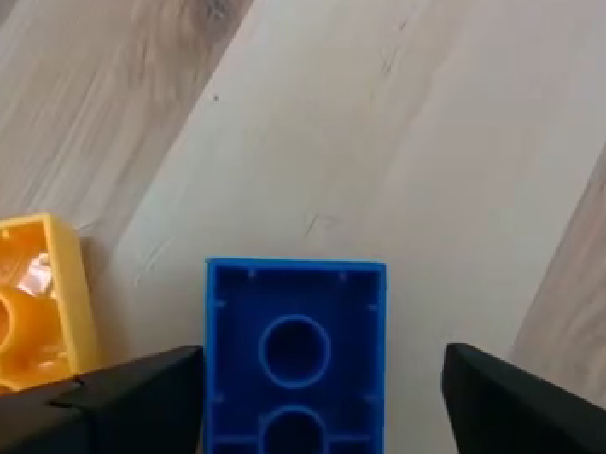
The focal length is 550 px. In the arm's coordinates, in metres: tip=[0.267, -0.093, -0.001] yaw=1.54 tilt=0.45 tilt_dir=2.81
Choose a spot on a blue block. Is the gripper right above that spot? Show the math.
Blue block: at (296, 311)
Spot straight below the gripper: (325, 371)
Offset right in the image ≈ -0.007 m
Offset up in the image ≈ 0.012 m
Image right, in the arm's axes = (cos(yaw), sin(yaw)) = (cos(1.54), sin(1.54)) = (0.031, 1.000)
Image up, in the arm's axes = (-sin(yaw), cos(yaw)) = (-1.000, 0.031)
Move = offset right · image right + offset up · image up = -0.007 · (0.031, 1.000) + 0.012 · (-1.000, 0.031) = (-0.012, -0.007) m
Goal = tip + move = (0.267, -0.093) + (-0.012, -0.007) = (0.255, -0.100) m
Length of the move = √((-0.012)² + (-0.007)²) = 0.014 m
Lined up (within 0.02 m)? 0.014 < 0.02, so yes
